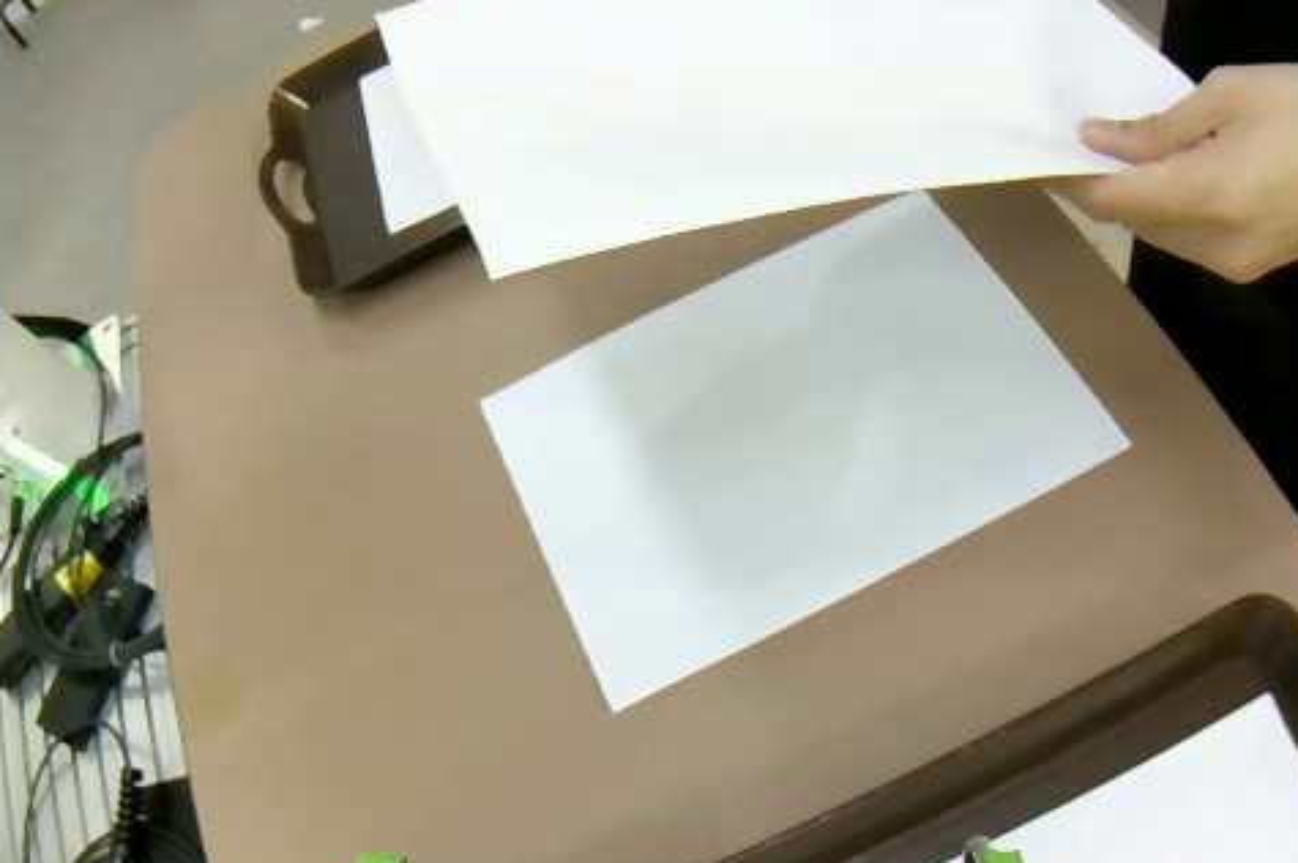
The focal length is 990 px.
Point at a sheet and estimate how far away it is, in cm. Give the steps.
Position in the image: (851, 402)
Edges: (545, 557), (1029, 315)
Size in pixels = sqrt((1029 - 545)**2 + (557 - 315)**2) = 541 px
Physical size ~ 29.6 cm
Depth = focal length * physical size / size in pixels = 990 * 29.6 / 541 = 54.2 cm
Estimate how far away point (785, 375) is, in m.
0.523
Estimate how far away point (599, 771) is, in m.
0.461
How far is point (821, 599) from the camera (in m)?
0.472
